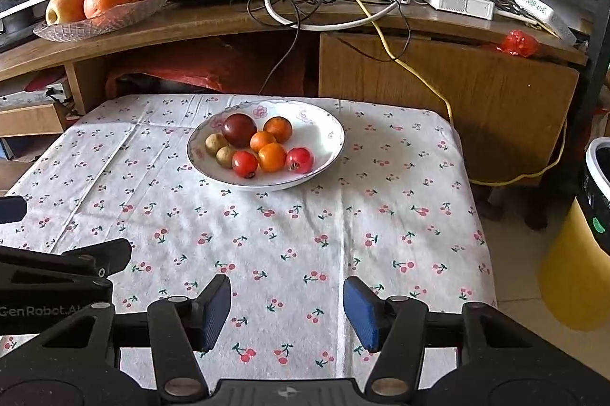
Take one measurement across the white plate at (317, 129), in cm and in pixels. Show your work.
Actual size ≈ 17.9 cm
Edge pixels: (187, 147), (343, 142)
Apparent size = √((343 - 187)² + (147 - 142)²) = 156 px
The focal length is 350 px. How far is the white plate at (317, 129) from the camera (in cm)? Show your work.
Distance = focal length × actual size / apparent size = 350 × 17.9 / 156 = 40.2 cm
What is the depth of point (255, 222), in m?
0.344
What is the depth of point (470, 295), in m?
0.256
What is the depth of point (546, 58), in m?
0.408
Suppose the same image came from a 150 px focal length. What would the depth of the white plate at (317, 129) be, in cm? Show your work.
Distance = focal length × actual size / apparent size = 150 × 17.9 / 156 = 17.2 cm
